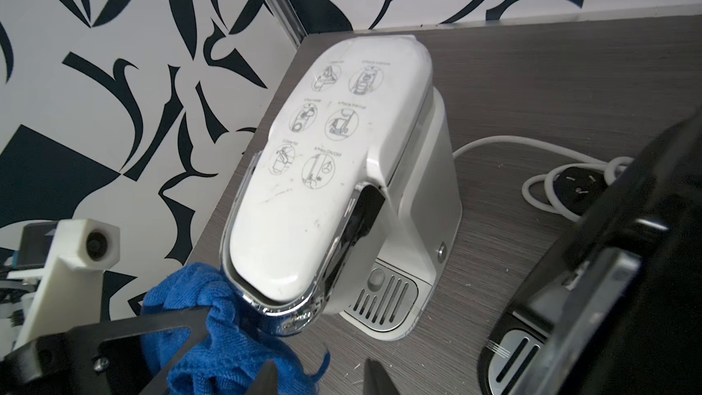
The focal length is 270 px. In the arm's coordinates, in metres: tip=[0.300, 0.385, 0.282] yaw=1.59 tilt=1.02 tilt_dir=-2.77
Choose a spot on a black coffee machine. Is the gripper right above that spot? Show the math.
Black coffee machine: pixel (603, 363)
Spot straight below the gripper: (327, 373)
Error right in the image ≈ 0.081 m
Error up in the image ≈ 0.003 m
Image right, in the arm's axes = (cos(yaw), sin(yaw)) = (cos(1.59), sin(1.59)) = (-0.019, 1.000)
Image up, in the arm's axes = (-sin(yaw), cos(yaw)) = (-1.000, -0.019)
Move = error right * image right + error up * image up = 0.081 * (-0.019, 1.000) + 0.003 * (-1.000, -0.019) = (-0.005, 0.081) m
Target = tip + move = (0.300, 0.385) + (-0.005, 0.081) = (0.295, 0.466) m
Length of the move = sqrt((-0.005)^2 + 0.081^2) = 0.081 m
Lined up (within 0.02 m)? 0.081 >= 0.02, so no
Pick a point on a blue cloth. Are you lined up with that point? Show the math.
Blue cloth: pixel (211, 378)
Spot straight below the gripper: (327, 373)
Error right in the image ≈ -0.088 m
Error up in the image ≈ -0.005 m
Image right, in the arm's axes = (cos(yaw), sin(yaw)) = (cos(1.59), sin(1.59)) = (-0.019, 1.000)
Image up, in the arm's axes = (-sin(yaw), cos(yaw)) = (-1.000, -0.019)
Move = error right * image right + error up * image up = -0.088 * (-0.019, 1.000) + (-0.005) * (-1.000, -0.019) = (0.007, -0.088) m
Target = tip + move = (0.300, 0.385) + (0.007, -0.088) = (0.307, 0.297) m
Length of the move = sqrt(0.007^2 + (-0.088)^2) = 0.088 m
Lined up (within 0.02 m)? 0.088 >= 0.02, so no
